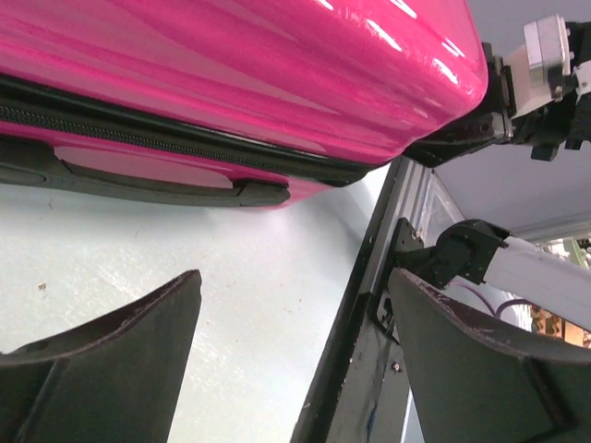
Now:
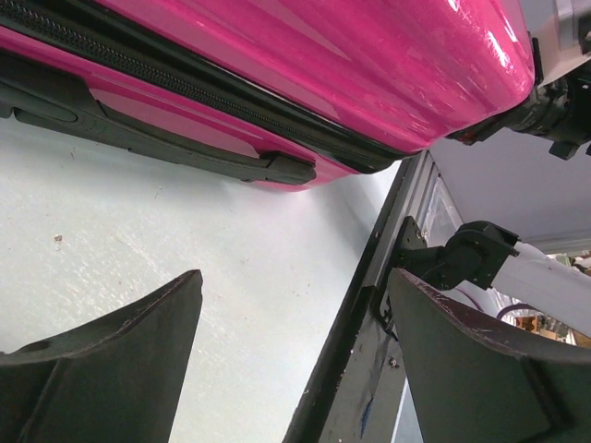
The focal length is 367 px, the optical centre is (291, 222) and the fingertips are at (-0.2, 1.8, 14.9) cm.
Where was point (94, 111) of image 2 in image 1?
[59, 170]
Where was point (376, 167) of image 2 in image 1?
[349, 180]
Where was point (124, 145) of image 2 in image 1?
[95, 194]
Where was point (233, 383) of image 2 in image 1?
[228, 405]
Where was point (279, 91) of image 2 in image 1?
[236, 131]
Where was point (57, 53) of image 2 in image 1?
[16, 127]
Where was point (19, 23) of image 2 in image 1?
out of view
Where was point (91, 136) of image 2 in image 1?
[65, 188]
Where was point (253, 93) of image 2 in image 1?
[212, 137]
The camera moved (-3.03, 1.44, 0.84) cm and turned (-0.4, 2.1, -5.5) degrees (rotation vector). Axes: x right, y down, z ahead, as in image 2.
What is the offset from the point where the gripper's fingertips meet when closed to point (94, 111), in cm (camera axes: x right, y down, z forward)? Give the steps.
Same point in image 1: (59, 170)
Lens distortion: small
Without the rotation = (59, 170) rotated by (0.4, -2.1, 5.5) degrees = (46, 143)
Disparity in x = 46 - 94 = -48 px
Pixels from centre = 46 - 291 = -245 px
Depth = (focal length × move right - pixels from centre × move ahead) / disparity = (367 × (-3.03) - (-245) × 0.84) / (-48) = (-1112.01 - (-205.8)) / (-48) = -906.21 / (-48) = 18.9 cm
Right of the camera = (x - centre x) × depth / focal length = (94 - 291) × 18.9 / 367 = -10.1 cm
Down from the camera = (y - centre y) × depth / focal length = (111 - 222) × 18.9 / 367 = -5.7 cm
From the fingertips = (right, down, depth) - fingertips = (-10.1, -5.7, 18.9) - (-0.2, 1.8, 14.9) = (-9.9, -7.5, 4.0) cm
Would the fingertips close on that exact spot? no
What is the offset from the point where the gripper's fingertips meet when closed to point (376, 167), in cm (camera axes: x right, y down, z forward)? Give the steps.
Same point in image 1: (349, 180)
Lens distortion: small
Without the rotation = (349, 180) rotated by (0.4, -2.1, 5.5) degrees = (339, 183)
Disparity in x = 339 - 376 = -37 px
Pixels from centre = 339 - 291 = 48 px
Depth = (focal length × move right - pixels from centre × move ahead) / disparity = (367 × (-3.03) - 48 × 0.84) / (-37) = (-1112.01 - 40.32) / (-37) = -1152.33 / (-37) = 31.1 cm
Right of the camera = (x - centre x) × depth / focal length = (376 - 291) × 31.1 / 367 = 7.2 cm
Down from the camera = (y - centre y) × depth / focal length = (167 - 222) × 31.1 / 367 = -4.7 cm
From the fingertips = (right, down, depth) - fingertips = (7.2, -4.7, 31.1) - (-0.2, 1.8, 14.9) = (7.4, -6.5, 16.2) cm
Would the fingertips close on that exact spot? no
